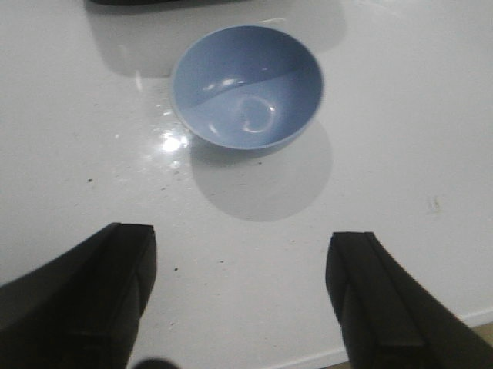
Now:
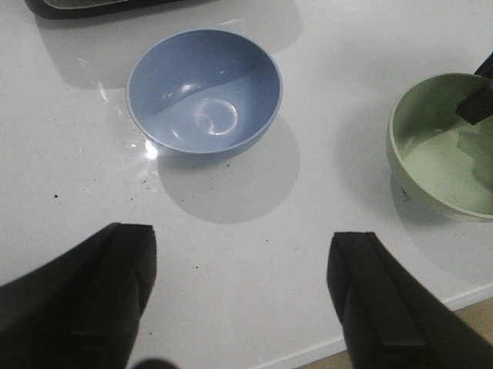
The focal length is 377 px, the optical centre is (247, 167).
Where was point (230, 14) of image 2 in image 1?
[275, 12]
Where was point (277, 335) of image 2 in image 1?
[298, 340]
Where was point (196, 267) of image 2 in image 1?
[221, 263]
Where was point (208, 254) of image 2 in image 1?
[234, 251]
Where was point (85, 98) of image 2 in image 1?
[126, 85]
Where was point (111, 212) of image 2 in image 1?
[141, 201]
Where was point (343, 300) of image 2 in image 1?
on the gripper
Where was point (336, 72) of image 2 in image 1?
[379, 78]
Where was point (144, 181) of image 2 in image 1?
[176, 173]
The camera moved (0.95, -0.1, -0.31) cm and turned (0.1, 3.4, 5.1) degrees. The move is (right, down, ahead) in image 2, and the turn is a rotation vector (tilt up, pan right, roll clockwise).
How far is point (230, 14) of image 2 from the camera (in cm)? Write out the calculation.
In image 1: (275, 12)
Lens distortion: small
Without the rotation = (275, 12) rotated by (-0.1, -3.4, -5.1) degrees = (239, 12)
Shift in x = 239 - 230 = 9 px, too small to triangulate
Estimated depth: about 44.6 cm
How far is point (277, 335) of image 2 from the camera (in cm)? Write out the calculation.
In image 1: (298, 340)
Lens distortion: small
Without the rotation = (298, 340) rotated by (-0.1, -3.4, -5.1) degrees = (290, 335)
Shift in x = 290 - 277 = 13 px
Pixels from centre = 290 - 247 = 43 px
Depth = (focal length * move right - pixels from centre * move ahead) / shift = (377 * 0.95 - 43 * (-0.31)) / 13 = (358.15 - (-13.33)) / 13 = 371.48 / 13 = 28.6 cm
